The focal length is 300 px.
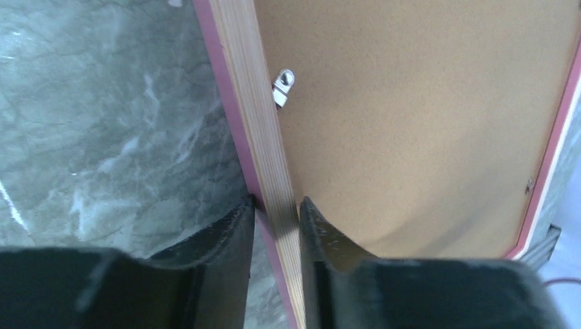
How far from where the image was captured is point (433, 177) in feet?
0.717

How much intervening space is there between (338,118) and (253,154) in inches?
2.04

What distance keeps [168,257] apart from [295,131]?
0.086m

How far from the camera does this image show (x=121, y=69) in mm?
104

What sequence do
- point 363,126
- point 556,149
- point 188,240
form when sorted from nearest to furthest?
point 188,240 < point 363,126 < point 556,149

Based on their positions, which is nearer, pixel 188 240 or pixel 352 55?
pixel 188 240

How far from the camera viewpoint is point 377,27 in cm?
14.4

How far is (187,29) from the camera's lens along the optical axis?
0.110 meters

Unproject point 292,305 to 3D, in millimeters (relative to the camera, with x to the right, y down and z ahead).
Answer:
(2, 86, 182)

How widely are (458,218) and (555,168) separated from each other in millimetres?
243

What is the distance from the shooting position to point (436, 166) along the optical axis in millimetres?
214

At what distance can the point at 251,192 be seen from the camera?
0.478ft

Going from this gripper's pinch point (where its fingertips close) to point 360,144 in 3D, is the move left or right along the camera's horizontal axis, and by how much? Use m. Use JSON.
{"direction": "right", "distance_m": 0.046}

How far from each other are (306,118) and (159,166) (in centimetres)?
6.9

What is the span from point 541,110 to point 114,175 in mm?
345

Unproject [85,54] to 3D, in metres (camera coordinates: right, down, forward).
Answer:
(-0.068, -0.037, 0.097)

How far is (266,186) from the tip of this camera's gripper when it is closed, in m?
0.016

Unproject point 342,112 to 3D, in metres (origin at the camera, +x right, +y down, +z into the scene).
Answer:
(0.027, -0.028, 0.152)

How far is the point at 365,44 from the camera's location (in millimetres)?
144

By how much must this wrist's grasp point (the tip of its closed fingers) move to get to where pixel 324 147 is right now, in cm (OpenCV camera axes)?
(2.4, -2.8, 0.5)

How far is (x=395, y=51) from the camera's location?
6.10 inches

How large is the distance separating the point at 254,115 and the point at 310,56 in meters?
0.039

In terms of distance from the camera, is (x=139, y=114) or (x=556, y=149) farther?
(x=556, y=149)

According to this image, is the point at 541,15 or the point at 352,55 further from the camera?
the point at 541,15

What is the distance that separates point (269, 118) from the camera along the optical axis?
12.4 centimetres

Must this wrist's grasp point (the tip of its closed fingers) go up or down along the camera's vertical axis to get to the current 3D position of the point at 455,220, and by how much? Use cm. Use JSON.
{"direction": "down", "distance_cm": 3.1}

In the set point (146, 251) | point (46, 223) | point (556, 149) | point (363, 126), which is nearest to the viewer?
point (46, 223)
